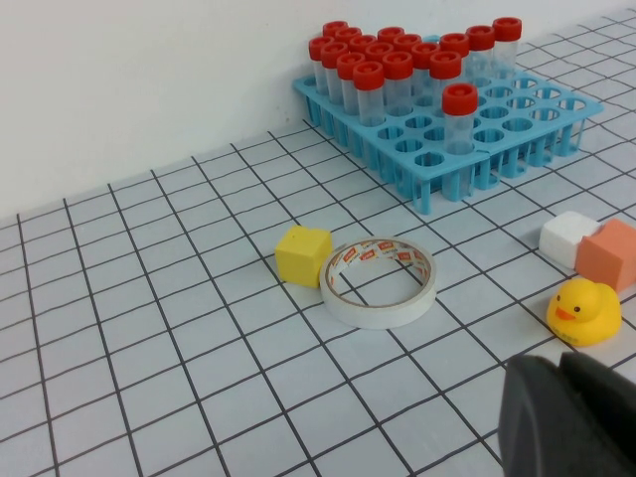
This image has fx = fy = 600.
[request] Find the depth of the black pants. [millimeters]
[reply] Not in frame
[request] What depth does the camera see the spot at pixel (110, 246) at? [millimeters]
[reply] 572mm
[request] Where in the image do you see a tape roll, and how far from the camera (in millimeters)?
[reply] (372, 257), 517mm
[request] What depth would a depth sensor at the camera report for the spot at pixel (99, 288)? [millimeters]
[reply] 522mm
